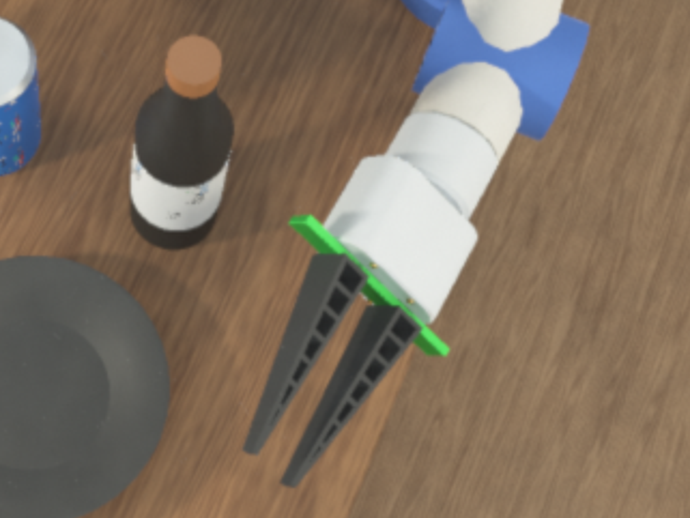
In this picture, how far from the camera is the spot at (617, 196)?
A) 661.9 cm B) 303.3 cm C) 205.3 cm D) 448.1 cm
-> C
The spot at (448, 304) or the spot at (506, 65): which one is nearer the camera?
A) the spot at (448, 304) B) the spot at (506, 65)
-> B
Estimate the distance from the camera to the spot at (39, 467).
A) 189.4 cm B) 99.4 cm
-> B
